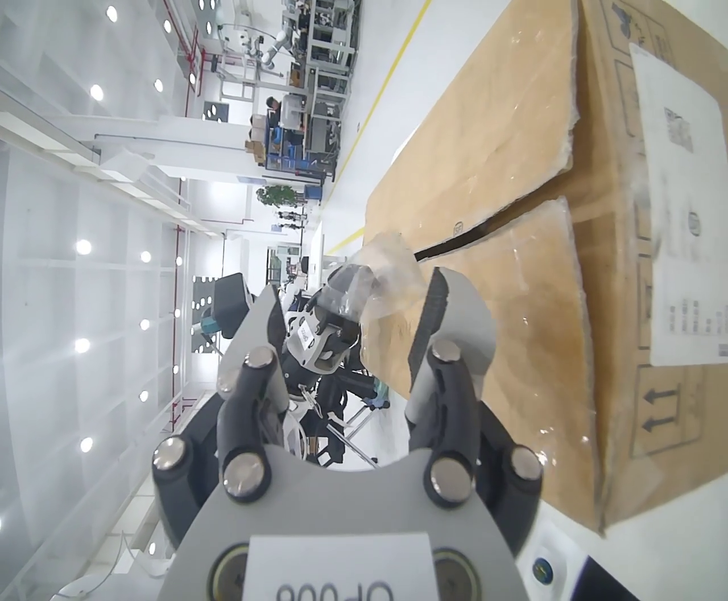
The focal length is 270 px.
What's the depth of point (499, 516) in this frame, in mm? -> 58
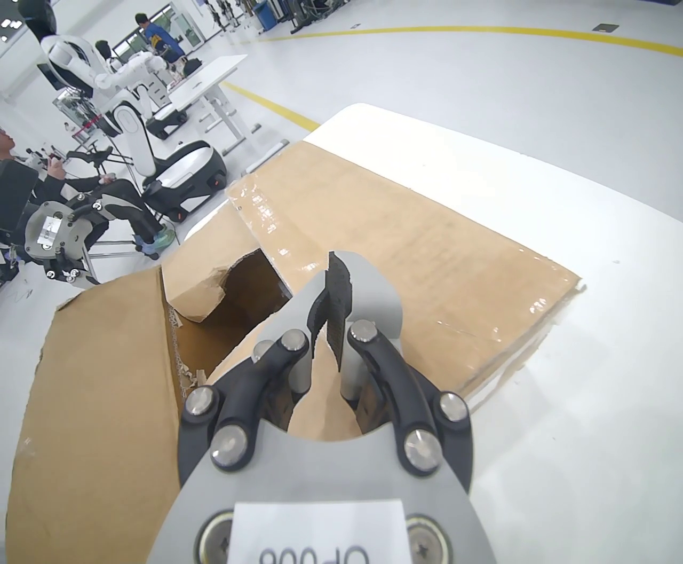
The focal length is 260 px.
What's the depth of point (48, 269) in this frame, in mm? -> 300
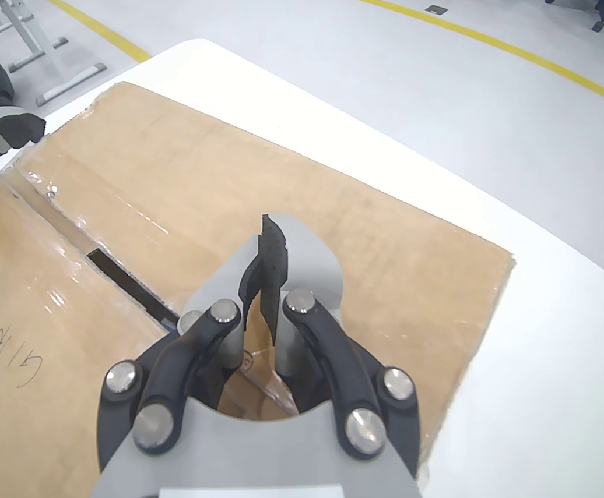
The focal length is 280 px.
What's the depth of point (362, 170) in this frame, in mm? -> 375
